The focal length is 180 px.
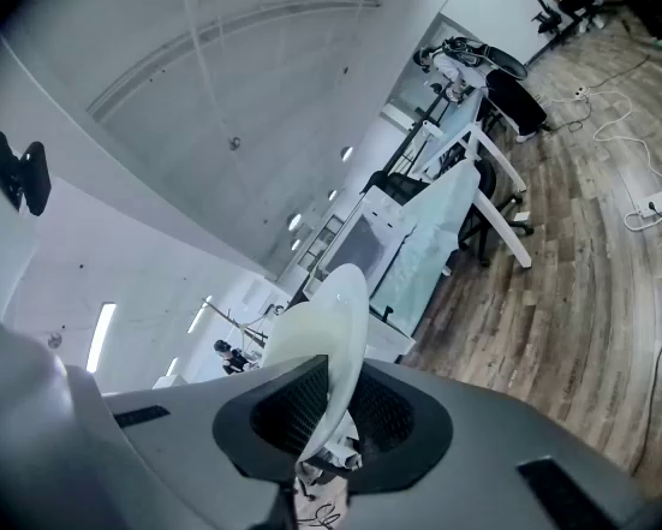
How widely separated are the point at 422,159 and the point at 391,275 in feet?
5.040

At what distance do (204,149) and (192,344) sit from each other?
482.2cm

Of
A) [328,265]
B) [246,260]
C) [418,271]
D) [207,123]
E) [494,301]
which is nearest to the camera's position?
[418,271]

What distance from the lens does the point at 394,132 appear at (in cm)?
447.3

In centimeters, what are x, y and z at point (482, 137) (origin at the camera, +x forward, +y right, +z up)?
(86.9, 103.3, 89.3)

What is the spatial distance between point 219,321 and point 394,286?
5.351 m

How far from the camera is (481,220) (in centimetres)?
106.7

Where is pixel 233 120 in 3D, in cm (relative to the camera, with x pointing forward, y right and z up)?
(196.2, -135.4, 196.3)

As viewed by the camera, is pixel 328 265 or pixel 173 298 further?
pixel 173 298

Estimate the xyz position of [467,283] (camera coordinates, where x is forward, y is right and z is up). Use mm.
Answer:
(1104, 980, -129)

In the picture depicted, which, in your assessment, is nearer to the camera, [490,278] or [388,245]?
[388,245]

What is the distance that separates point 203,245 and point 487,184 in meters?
2.473

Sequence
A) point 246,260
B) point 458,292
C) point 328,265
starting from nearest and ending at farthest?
point 328,265
point 458,292
point 246,260

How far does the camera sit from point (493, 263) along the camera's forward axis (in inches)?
37.77

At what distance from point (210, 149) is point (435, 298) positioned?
308.2 cm

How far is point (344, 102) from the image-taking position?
3643mm

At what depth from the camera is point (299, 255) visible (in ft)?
20.383

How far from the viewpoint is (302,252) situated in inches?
245.53

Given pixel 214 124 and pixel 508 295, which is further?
pixel 214 124

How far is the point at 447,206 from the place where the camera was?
557 millimetres

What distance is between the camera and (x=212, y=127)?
5.742 ft

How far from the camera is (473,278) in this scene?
3.513 feet

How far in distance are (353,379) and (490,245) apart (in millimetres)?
1514
